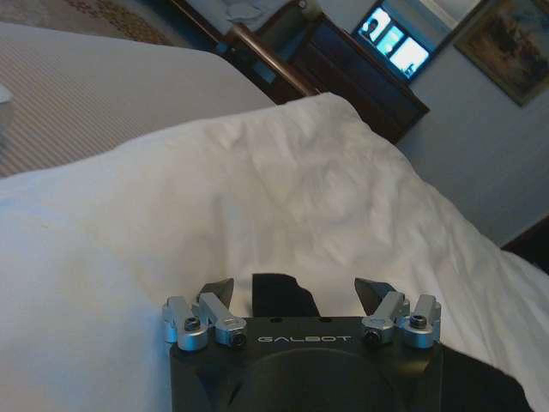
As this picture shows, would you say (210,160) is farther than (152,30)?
No

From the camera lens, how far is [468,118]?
10.075 feet

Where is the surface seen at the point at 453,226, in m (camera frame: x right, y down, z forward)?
(0.535, 0.047, 1.019)

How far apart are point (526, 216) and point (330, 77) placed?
2317mm

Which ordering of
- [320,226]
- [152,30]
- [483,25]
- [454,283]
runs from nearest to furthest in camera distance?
1. [320,226]
2. [454,283]
3. [152,30]
4. [483,25]

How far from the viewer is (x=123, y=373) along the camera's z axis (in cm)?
13.6

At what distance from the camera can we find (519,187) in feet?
10.362

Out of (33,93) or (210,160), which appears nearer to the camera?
(210,160)

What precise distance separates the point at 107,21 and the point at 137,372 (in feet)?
8.303

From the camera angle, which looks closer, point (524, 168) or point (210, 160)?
point (210, 160)

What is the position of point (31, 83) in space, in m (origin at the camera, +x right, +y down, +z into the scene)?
(-0.381, -0.197, 0.520)

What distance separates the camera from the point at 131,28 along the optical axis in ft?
7.390

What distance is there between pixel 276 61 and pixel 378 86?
154.3 cm

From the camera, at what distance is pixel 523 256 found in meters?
3.145

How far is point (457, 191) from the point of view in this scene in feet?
10.869

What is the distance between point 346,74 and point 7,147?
2.721 m

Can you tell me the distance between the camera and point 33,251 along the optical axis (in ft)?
0.445

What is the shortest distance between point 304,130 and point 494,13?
3.138m

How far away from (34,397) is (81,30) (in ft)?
7.214

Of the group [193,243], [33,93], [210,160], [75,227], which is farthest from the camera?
[33,93]

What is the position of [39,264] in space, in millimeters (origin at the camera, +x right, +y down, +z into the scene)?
(-94, 21, 133)

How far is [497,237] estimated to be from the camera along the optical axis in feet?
11.035

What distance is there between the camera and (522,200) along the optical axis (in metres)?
3.190
